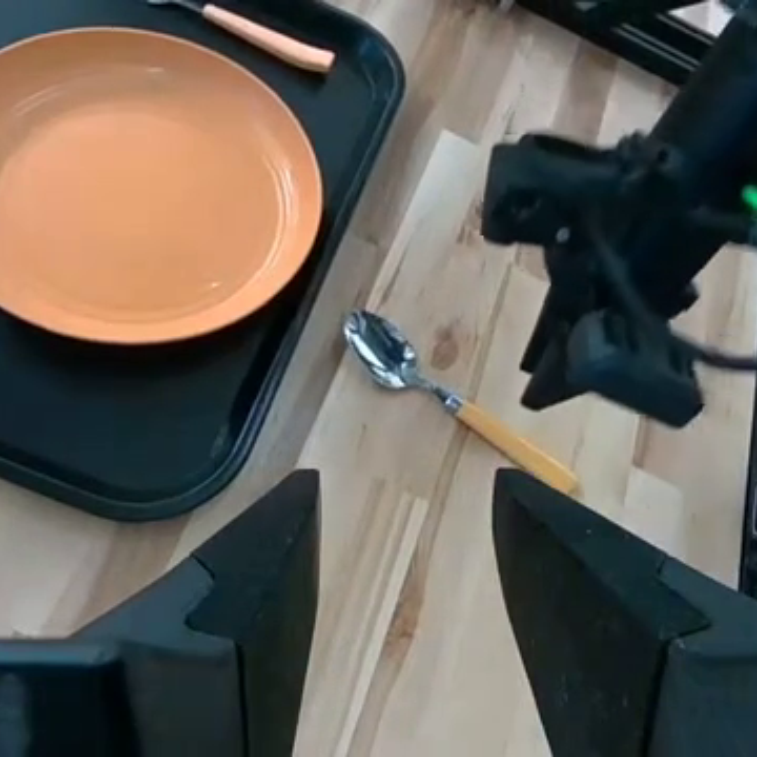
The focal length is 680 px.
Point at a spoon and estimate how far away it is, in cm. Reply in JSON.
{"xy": [387, 356], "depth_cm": 47.5}
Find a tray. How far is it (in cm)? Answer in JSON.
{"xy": [118, 427], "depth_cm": 41.2}
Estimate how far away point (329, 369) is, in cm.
46.6
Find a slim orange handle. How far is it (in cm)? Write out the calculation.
Position in the image: (497, 432)
Edges: (461, 408), (578, 491)
Apparent size = √((578 − 461)² + (491 − 408)²) = 143 px
True size ≈ 10.0 cm
Distance = focal length × true size / apparent size = 680 × 10.0 / 143 = 47.6 cm
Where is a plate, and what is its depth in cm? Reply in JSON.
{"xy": [118, 175], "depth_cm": 47.6}
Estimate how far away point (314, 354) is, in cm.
46.8
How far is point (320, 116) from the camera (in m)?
0.553
